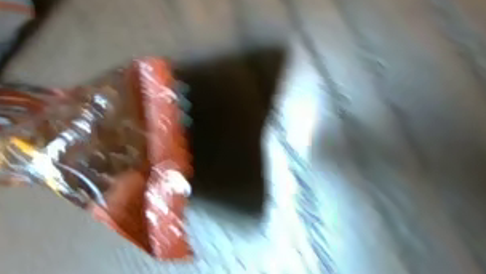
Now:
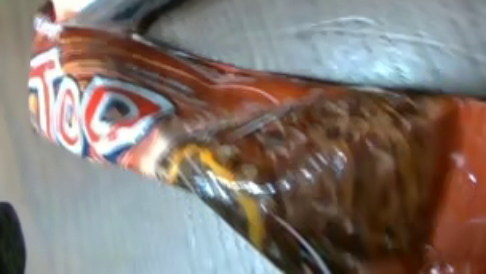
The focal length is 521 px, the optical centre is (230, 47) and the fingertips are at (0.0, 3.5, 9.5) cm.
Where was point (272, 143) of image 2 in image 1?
[54, 119]
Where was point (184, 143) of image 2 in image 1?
[7, 138]
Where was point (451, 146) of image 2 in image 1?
[139, 86]
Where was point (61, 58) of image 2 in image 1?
out of view
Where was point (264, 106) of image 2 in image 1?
[59, 101]
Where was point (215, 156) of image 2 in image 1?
[22, 139]
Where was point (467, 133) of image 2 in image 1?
[143, 75]
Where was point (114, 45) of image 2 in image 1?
out of view
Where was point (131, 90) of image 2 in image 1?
out of view
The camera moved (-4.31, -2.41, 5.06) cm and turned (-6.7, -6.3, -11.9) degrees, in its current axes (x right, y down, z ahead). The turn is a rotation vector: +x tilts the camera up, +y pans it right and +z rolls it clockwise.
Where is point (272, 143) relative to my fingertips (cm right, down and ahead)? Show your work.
Match in image 1: (54, 119)
Lens distortion: small
With the camera's turn undone = (54, 119) rotated by (6.7, 6.3, 11.9) degrees = (112, 26)
Parallax in x = 112 - 272 = -160 px
Pixels from centre = 112 - 230 = -118 px
Depth = (focal length · move right - pixels from centre · move ahead) / parallax = (521 · (-4.31) - (-118) · 5.06) / (-160) = (-2245.51 - (-597.08)) / (-160) = -1648.43 / (-160) = 10.3 cm
Right of the camera = (x - centre x) · depth / focal length = (272 - 230) · 10.3 / 521 = 0.8 cm
Down from the camera = (y - centre y) · depth / focal length = (143 - 47) · 10.3 / 521 = 1.9 cm
Offset = (right, down, depth) - fingertips = (0.8, 1.9, 10.3) - (0.0, 3.5, 9.5) = (0.8, -1.6, 0.8) cm
Would the fingertips close on that exact spot? maybe
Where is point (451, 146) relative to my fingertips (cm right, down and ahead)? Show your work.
Match in image 1: (139, 86)
Lens distortion: small
With the camera's turn undone = (139, 86) rotated by (6.7, 6.3, 11.9) degrees = (197, 12)
Parallax in x = 197 - 451 = -254 px
Pixels from centre = 197 - 230 = -33 px
Depth = (focal length · move right - pixels from centre · move ahead) / parallax = (521 · (-4.31) - (-33) · 5.06) / (-254) = (-2245.51 - (-166.98)) / (-254) = -2078.53 / (-254) = 8.2 cm
Right of the camera = (x - centre x) · depth / focal length = (451 - 230) · 8.2 / 521 = 3.5 cm
Down from the camera = (y - centre y) · depth / focal length = (146 - 47) · 8.2 / 521 = 1.6 cm
Offset = (right, down, depth) - fingertips = (3.5, 1.6, 8.2) - (0.0, 3.5, 9.5) = (3.5, -1.9, -1.3) cm
Would the fingertips close on that exact spot? no
